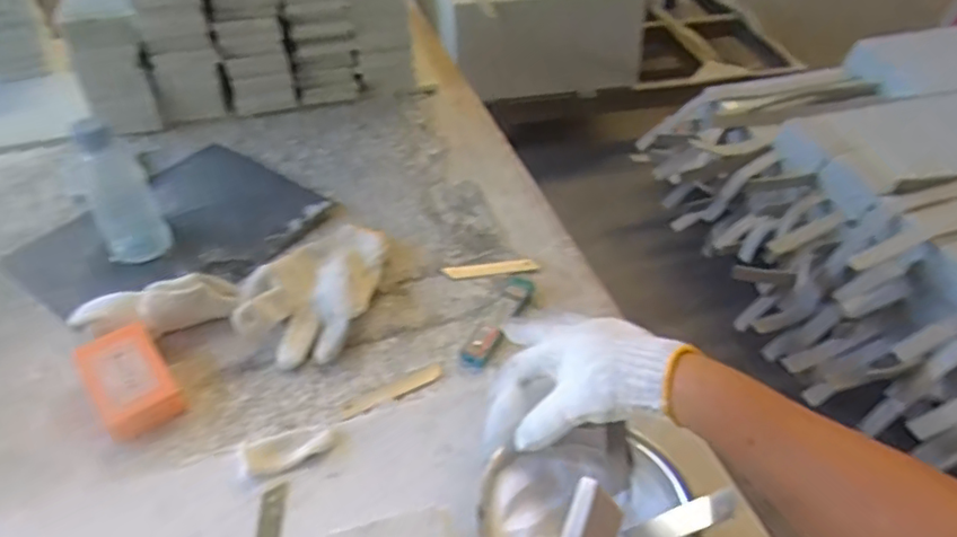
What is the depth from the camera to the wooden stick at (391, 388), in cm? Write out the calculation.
Edge pixels: (341, 416), (442, 368)
Physical size across the view ≈ 10.1 cm
Size in pixels = √((442 - 341)² + (416 - 368)²) = 112 px
Focal length ≈ 650 px
Depth = focal length · physical size / size in pixels = 650 · 10.1 / 112 = 58.6 cm
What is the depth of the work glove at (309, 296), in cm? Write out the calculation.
Edge pixels: (386, 236), (276, 363)
Physical size across the view ≈ 16.9 cm
Size in pixels = √((386 - 276)² + (363 - 236)²) = 168 px
Depth = focal length · physical size / size in pixels = 650 · 16.9 / 168 = 65.4 cm
